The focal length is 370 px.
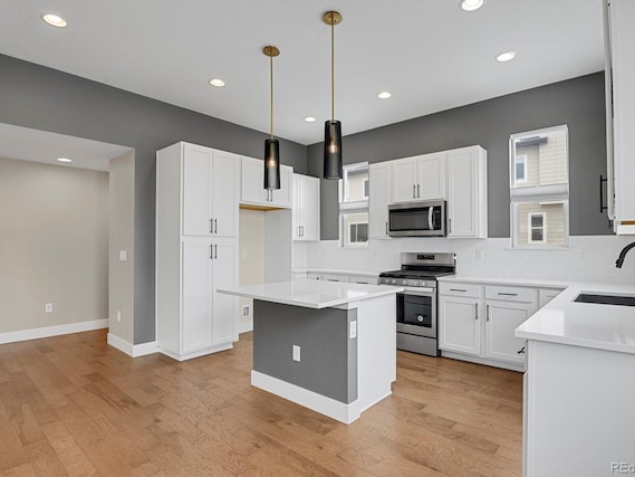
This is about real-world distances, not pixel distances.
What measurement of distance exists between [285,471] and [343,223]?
4231mm

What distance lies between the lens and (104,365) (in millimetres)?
3903

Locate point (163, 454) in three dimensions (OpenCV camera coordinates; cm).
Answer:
(-94, 131, 227)

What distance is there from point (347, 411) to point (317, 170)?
4362mm

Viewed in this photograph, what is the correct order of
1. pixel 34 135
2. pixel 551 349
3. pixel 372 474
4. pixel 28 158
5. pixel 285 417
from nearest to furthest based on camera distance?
1. pixel 551 349
2. pixel 372 474
3. pixel 285 417
4. pixel 34 135
5. pixel 28 158

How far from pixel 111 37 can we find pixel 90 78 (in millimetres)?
995

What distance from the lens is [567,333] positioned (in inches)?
57.1

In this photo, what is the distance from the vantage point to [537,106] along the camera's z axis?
3.99 metres

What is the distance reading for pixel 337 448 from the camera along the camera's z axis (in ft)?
7.52

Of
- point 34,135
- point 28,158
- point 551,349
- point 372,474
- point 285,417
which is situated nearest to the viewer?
point 551,349

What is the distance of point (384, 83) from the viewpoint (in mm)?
3980

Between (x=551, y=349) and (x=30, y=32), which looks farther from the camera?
(x=30, y=32)

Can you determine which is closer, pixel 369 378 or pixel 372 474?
pixel 372 474

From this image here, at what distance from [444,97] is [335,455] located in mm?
3903

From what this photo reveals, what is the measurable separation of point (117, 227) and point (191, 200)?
127 cm

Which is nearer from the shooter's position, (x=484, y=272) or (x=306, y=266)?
(x=484, y=272)

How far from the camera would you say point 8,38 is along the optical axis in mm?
3148

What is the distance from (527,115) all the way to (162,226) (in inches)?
171

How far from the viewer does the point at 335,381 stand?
2722 mm

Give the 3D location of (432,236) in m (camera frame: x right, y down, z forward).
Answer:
(1.40, -0.03, 4.45)

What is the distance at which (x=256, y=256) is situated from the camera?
5629 millimetres

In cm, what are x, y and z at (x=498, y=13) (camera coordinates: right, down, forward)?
(137, -170, 276)

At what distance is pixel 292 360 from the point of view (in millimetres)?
3017
